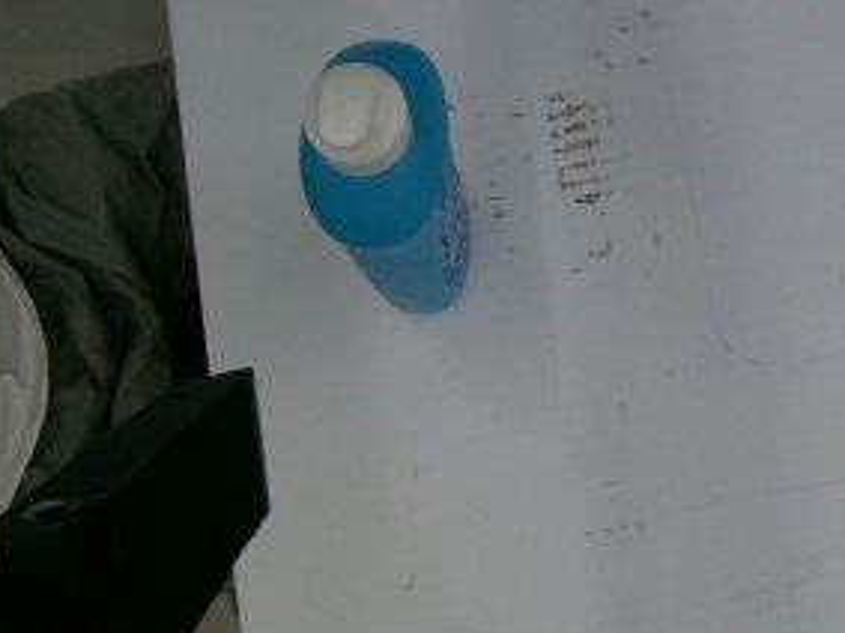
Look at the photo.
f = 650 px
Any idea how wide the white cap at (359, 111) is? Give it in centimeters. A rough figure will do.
3
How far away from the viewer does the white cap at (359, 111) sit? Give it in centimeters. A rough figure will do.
19
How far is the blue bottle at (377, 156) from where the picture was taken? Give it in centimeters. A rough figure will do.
20
